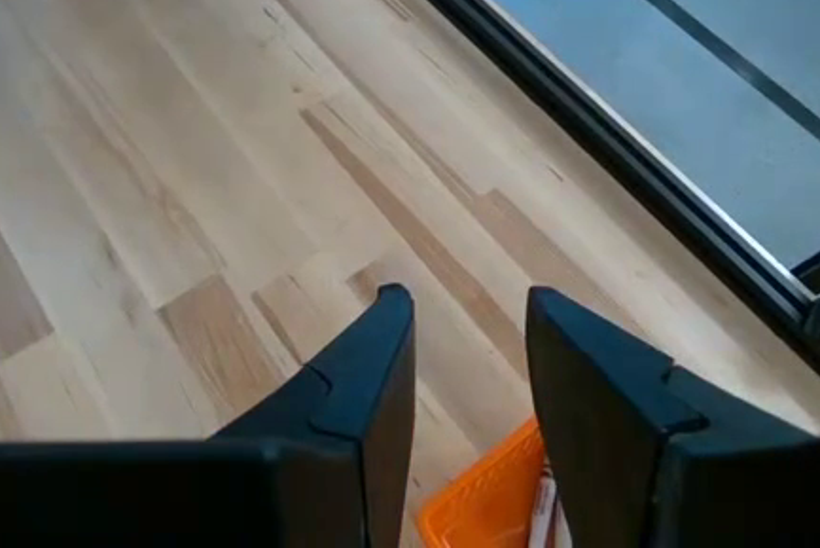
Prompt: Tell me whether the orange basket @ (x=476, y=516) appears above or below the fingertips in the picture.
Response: below

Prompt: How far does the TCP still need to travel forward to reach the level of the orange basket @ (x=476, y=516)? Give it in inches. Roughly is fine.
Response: ~5 inches

